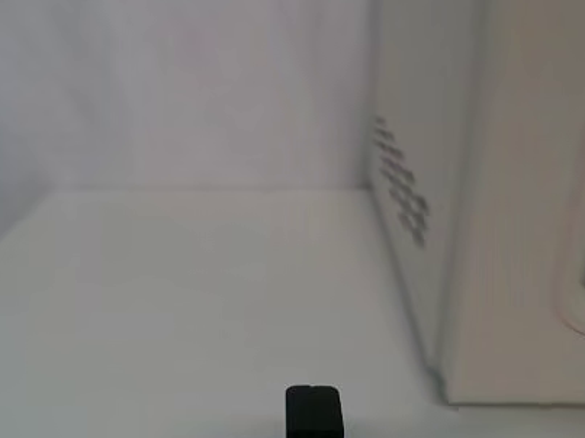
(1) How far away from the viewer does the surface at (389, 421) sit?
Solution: ~27.7 centimeters
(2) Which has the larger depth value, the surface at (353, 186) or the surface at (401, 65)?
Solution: the surface at (353, 186)
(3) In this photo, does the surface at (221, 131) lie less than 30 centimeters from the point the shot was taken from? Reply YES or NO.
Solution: NO
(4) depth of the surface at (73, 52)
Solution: ~46.6 centimeters
